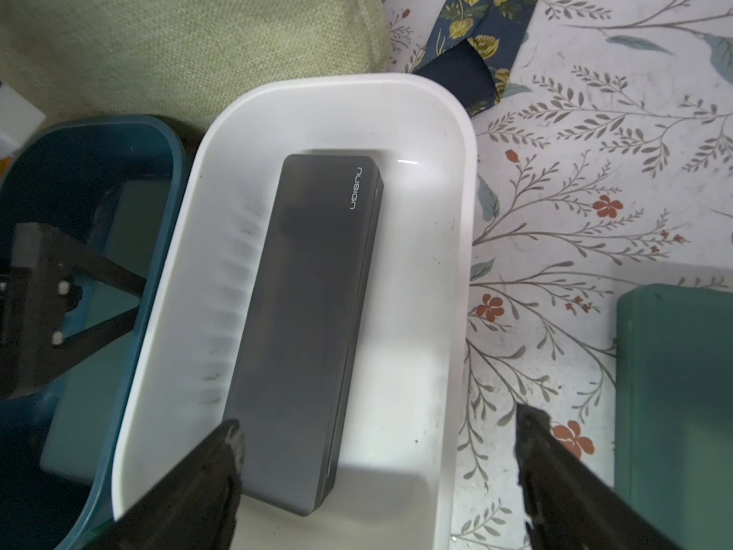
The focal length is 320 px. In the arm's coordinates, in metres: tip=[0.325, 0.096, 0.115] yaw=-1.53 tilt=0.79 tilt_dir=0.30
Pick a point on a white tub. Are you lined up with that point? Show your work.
White tub: at (464, 178)
Going straight down, the gripper lands at: (422, 402)
Gap right in the picture ≈ 0.031 m
Gap up in the picture ≈ 0.098 m
Picture right, in the arm's axes = (cos(yaw), sin(yaw)) = (cos(-1.53), sin(-1.53)) = (0.041, -0.999)
Picture up, in the arm's axes = (-sin(yaw), cos(yaw)) = (0.999, 0.041)
Move = gap right × picture right + gap up × picture up = 0.031 × (0.041, -0.999) + 0.098 × (0.999, 0.041) = (0.099, -0.027) m
Goal = tip + move = (0.325, 0.096) + (0.099, -0.027) = (0.424, 0.069) m
Distance to move = √(0.099² + (-0.027)²) = 0.103 m
Lined up (within 0.02 m)? 0.103 ≥ 0.02, so no
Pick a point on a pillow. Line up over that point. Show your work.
Pillow: at (175, 44)
Going straight down, the gripper lands at: (422, 402)
Gap right in the picture ≈ -0.113 m
Gap up in the picture ≈ 0.170 m
Picture right, in the arm's axes = (cos(yaw), sin(yaw)) = (cos(-1.53), sin(-1.53)) = (0.041, -0.999)
Picture up, in the arm's axes = (-sin(yaw), cos(yaw)) = (0.999, 0.041)
Move = gap right × picture right + gap up × picture up = -0.113 × (0.041, -0.999) + 0.170 × (0.999, 0.041) = (0.165, 0.120) m
Goal = tip + move = (0.325, 0.096) + (0.165, 0.120) = (0.490, 0.216) m
Distance to move = √(0.165² + 0.120²) = 0.204 m
Lined up before the move (within 0.02 m)? 0.204 ≥ 0.02, so no
